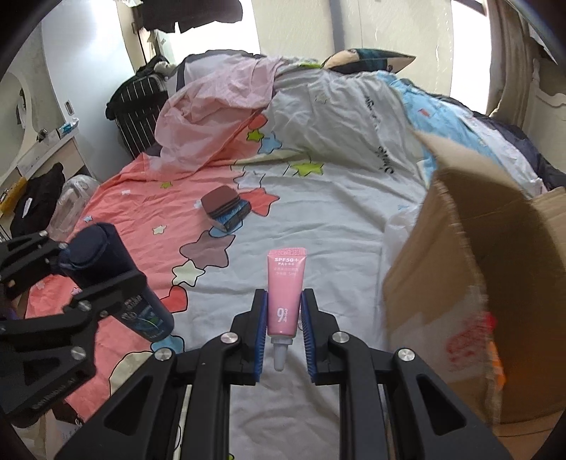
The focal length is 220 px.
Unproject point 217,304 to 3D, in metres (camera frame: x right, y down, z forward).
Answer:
(-0.086, 0.080, 0.264)

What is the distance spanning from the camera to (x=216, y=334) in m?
0.235

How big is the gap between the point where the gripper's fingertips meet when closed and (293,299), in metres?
0.014

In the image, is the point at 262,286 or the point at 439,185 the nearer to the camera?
the point at 439,185

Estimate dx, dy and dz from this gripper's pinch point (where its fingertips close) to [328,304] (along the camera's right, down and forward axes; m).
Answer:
(0.052, 0.038, 0.117)

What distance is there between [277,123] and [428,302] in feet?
1.476

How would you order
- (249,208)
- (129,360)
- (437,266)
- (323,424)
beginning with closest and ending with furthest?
(437,266)
(323,424)
(129,360)
(249,208)

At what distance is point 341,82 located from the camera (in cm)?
39.3

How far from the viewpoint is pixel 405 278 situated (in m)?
0.167

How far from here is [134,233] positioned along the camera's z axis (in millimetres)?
375

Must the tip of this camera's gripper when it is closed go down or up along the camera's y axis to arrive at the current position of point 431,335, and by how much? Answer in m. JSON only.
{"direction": "down", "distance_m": 0.024}

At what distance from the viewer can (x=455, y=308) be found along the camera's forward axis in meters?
0.087

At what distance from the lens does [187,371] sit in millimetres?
63

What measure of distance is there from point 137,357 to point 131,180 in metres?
0.516

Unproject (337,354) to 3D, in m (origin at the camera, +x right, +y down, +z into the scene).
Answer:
(0.020, 0.042, 0.072)

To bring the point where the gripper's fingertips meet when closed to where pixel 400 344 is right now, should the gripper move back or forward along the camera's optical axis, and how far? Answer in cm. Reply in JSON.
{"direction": "forward", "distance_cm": 2.4}

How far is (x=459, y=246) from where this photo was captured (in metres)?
0.089

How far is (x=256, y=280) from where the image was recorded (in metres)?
0.281

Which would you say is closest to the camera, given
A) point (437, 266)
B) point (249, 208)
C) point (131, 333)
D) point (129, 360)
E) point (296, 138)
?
point (437, 266)

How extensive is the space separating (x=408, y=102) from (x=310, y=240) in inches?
17.77

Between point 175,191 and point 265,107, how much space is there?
28.9 cm

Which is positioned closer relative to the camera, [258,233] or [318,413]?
[318,413]

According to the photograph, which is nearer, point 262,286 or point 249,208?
point 262,286

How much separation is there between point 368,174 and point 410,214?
0.545ft

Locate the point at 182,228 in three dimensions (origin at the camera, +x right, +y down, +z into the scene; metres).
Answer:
(-0.185, -0.025, 0.364)

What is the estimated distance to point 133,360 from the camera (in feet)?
0.708

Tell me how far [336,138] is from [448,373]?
428 mm
